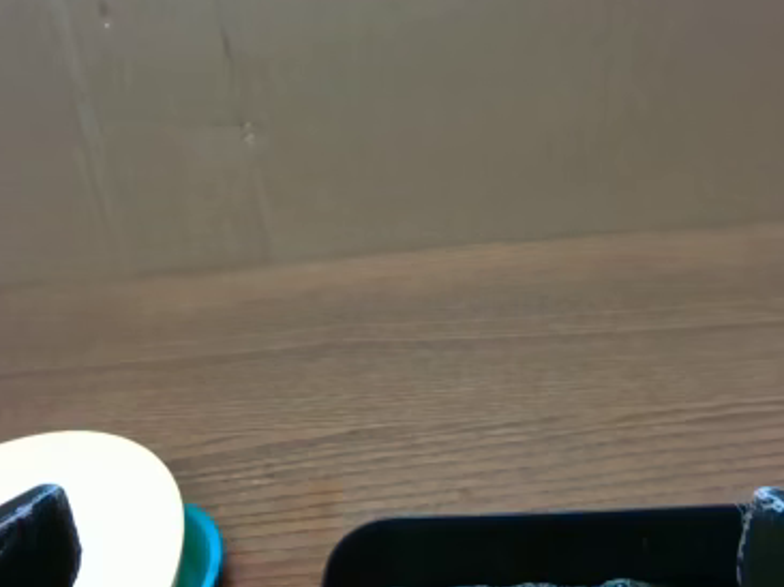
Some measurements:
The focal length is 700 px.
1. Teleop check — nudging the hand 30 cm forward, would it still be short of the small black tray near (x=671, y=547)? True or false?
False.
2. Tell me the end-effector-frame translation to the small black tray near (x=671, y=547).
0.10 m to the right; 0.14 m down; 0.13 m forward.
